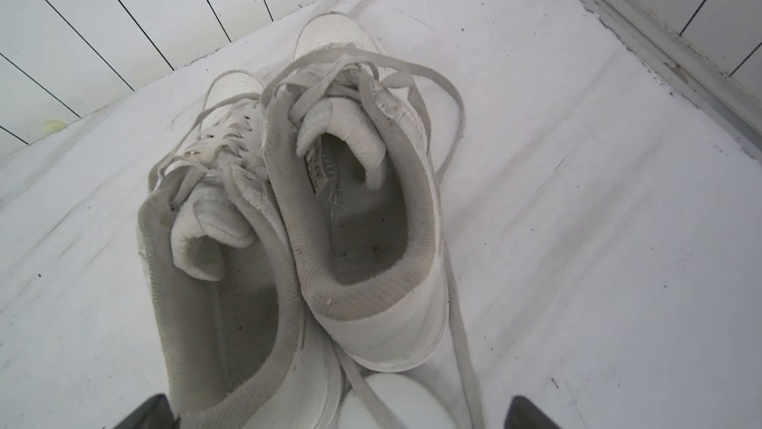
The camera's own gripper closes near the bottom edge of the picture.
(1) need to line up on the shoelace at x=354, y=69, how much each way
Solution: 0.006 m to the right, 0.074 m up
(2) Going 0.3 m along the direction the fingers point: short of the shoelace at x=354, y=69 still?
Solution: no
